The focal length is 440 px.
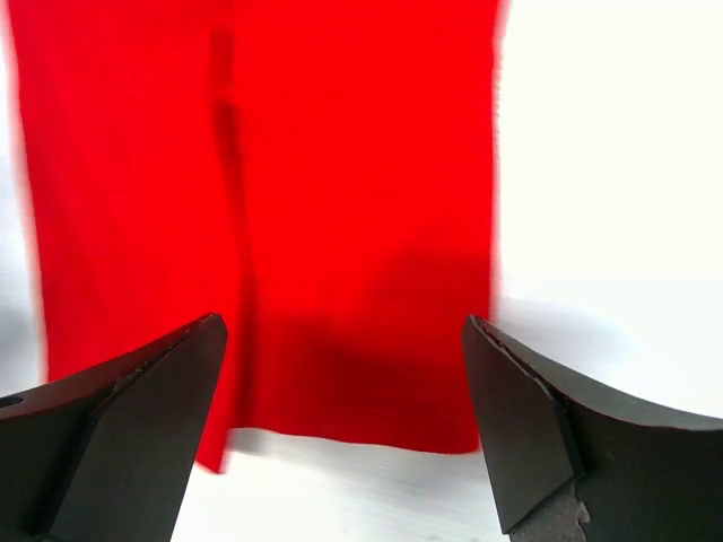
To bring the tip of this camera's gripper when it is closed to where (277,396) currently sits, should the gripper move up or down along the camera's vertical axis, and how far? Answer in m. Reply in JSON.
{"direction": "down", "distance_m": 0.040}

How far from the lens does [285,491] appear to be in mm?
224

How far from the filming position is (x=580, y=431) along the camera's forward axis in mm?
72

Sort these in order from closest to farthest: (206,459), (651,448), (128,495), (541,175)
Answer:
1. (651,448)
2. (128,495)
3. (541,175)
4. (206,459)

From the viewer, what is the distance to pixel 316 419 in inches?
8.29

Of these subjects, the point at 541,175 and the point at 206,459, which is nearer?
the point at 541,175

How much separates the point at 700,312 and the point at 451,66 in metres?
0.138

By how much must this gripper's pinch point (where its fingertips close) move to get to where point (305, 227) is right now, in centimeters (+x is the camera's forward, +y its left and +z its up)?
(4.6, 1.8, 3.9)

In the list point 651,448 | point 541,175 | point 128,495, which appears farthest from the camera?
point 541,175

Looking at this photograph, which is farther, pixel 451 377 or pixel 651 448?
pixel 451 377

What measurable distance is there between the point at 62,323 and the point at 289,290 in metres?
0.131

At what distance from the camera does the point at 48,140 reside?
216 millimetres

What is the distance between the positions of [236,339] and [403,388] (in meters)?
0.081

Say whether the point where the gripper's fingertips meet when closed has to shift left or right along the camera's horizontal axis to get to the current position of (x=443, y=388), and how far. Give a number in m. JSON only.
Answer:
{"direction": "right", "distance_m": 0.042}

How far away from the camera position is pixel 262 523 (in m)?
0.230

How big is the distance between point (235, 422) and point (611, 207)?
0.193 metres

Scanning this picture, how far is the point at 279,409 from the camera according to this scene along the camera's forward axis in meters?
0.213

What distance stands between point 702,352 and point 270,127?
0.201 m

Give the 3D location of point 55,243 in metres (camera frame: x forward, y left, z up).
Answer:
(0.225, 0.157, 0.018)

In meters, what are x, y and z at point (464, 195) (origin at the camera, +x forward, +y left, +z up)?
(0.180, -0.042, 0.033)

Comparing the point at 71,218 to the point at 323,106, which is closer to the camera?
the point at 323,106

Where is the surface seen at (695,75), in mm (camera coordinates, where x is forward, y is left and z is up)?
(161, -122, 74)

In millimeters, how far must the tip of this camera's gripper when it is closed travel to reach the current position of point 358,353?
54

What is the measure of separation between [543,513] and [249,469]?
6.93 inches

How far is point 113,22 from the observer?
199 mm

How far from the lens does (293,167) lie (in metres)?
0.192

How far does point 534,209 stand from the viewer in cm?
17.9
